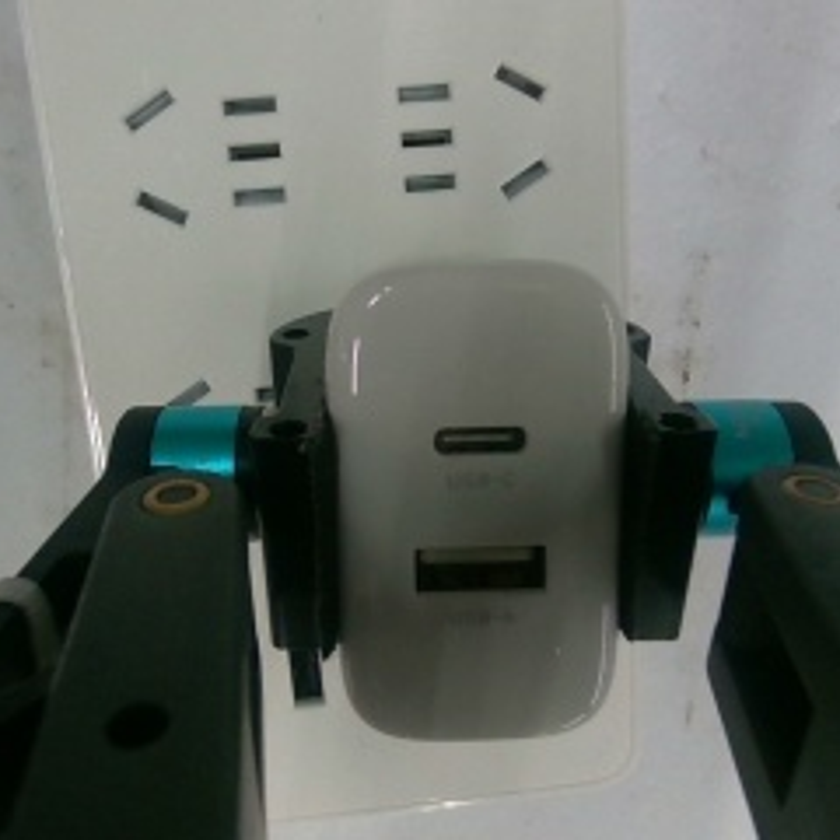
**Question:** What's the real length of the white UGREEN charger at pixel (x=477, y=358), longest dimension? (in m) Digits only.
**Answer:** 0.057

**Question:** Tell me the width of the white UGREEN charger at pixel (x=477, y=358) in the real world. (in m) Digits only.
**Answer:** 0.031

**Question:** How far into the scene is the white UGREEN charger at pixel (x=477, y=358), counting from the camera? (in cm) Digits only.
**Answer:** 8.5

